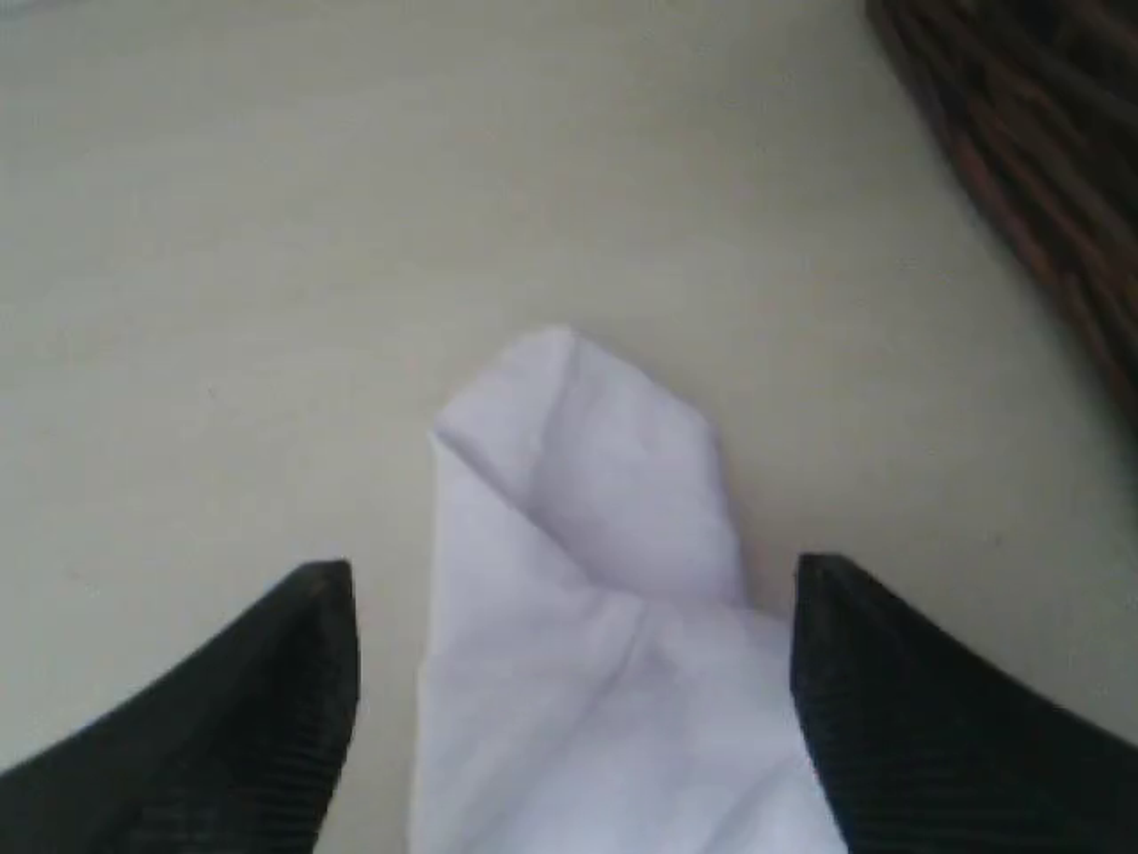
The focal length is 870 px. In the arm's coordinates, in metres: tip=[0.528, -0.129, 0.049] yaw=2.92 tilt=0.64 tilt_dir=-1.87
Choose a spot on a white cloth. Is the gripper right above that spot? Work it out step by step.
White cloth: pixel (607, 710)
Where the gripper would land: (552, 625)
Offset right in the picture ≈ 0.012 m
Offset up in the picture ≈ -0.017 m
Picture right, in the arm's axes = (cos(yaw), sin(yaw)) = (cos(2.92), sin(2.92)) = (-0.976, 0.220)
Picture up, in the arm's axes = (-sin(yaw), cos(yaw)) = (-0.220, -0.976)
Move = offset right × picture right + offset up × picture up = 0.012 × (-0.976, 0.220) + (-0.017) × (-0.220, -0.976) = (-0.008, 0.019) m
Goal = tip + move = (0.528, -0.129) + (-0.008, 0.019) = (0.520, -0.110) m
Length of the move = √((-0.008)² + 0.019²) = 0.021 m
Lined up (within 0.02 m)? 0.021 ≥ 0.02, so no
